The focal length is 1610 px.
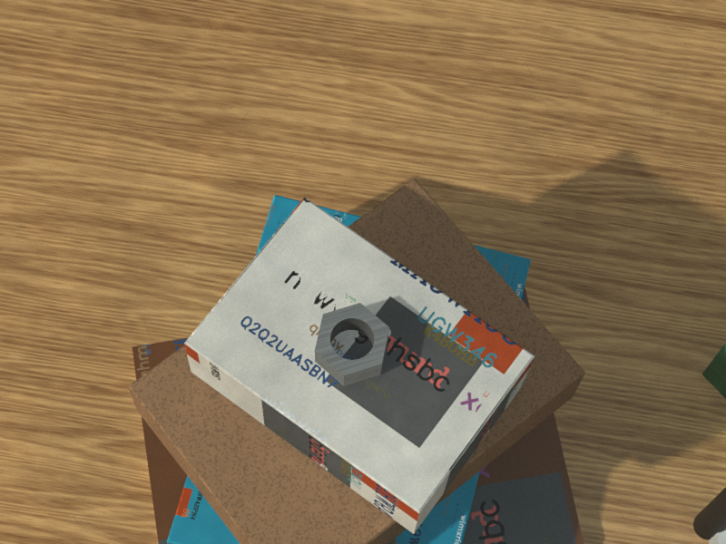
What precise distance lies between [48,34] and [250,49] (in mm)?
103

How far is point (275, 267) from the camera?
0.627 meters

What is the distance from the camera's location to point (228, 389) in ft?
2.074

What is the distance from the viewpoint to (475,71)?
2.694ft

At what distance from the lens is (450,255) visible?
0.672m

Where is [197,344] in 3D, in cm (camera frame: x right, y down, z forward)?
(-6.3, 2.8, 61.5)

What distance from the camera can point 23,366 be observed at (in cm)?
75.9

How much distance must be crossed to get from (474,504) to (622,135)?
8.21 inches

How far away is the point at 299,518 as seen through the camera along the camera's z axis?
2.069 ft

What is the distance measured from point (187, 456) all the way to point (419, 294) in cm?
11.3

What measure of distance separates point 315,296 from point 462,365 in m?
0.063

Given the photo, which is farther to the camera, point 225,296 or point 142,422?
point 142,422

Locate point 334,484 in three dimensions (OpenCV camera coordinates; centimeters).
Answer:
(-1.1, 8.4, 63.6)

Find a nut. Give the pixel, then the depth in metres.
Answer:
(351, 322), 0.610 metres

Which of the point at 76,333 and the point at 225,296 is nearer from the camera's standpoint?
the point at 225,296

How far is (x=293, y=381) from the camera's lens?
0.611 metres

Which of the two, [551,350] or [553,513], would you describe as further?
[553,513]

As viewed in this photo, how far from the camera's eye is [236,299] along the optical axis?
0.622m
